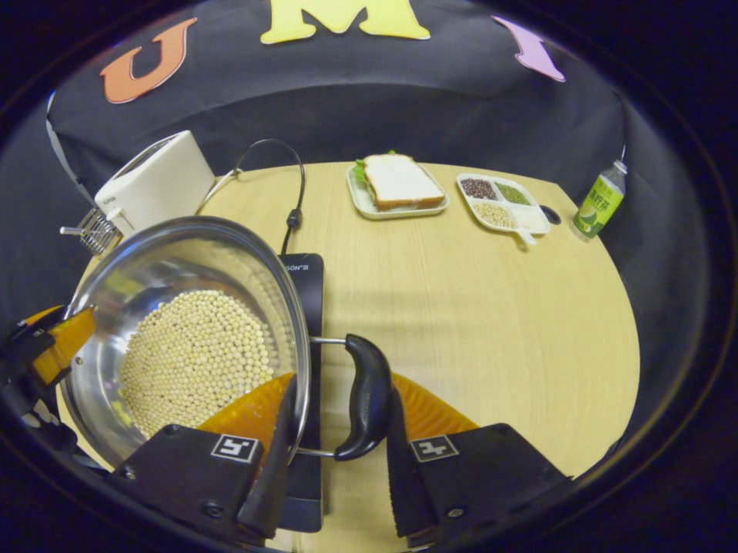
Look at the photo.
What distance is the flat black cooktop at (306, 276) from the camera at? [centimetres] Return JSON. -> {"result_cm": 22.8}
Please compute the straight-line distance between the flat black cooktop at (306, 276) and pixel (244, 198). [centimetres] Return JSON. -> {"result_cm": 27.4}
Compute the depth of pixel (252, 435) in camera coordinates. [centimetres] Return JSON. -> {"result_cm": 6.7}
